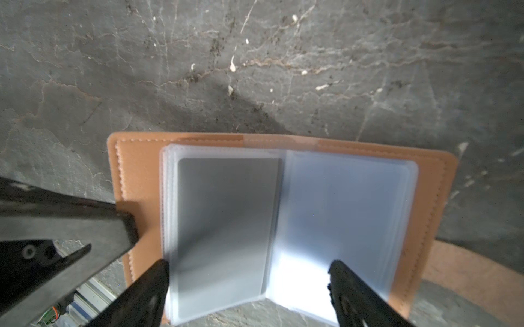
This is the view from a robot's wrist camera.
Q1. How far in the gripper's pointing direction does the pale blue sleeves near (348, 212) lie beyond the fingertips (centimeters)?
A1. approx. 1.2 cm

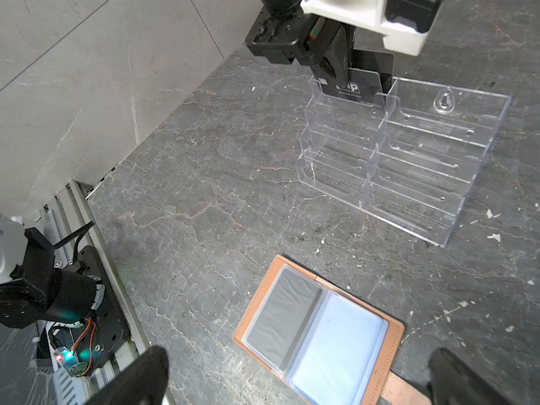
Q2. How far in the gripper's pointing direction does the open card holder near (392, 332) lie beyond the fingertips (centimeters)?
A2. approx. 11.6 cm

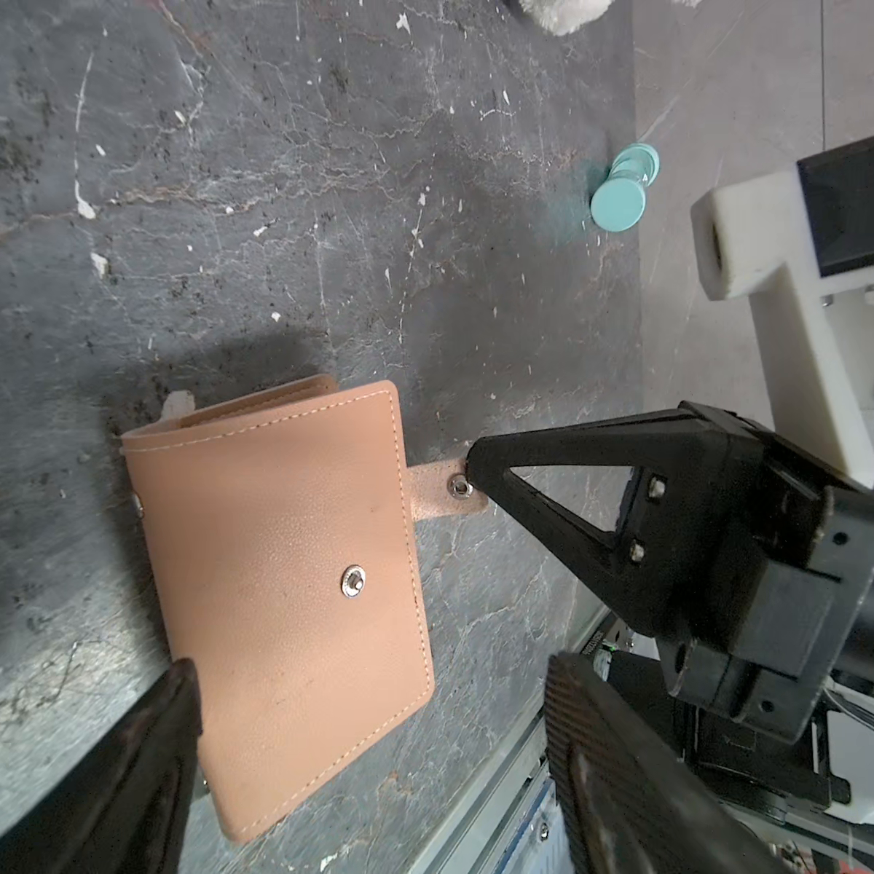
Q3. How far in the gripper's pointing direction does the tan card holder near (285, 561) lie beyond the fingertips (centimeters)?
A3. approx. 4.0 cm

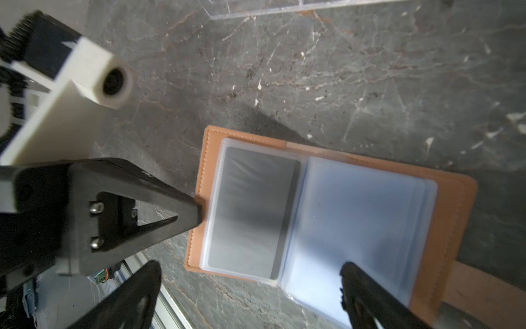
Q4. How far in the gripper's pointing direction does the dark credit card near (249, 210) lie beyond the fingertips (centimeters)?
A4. approx. 3.8 cm

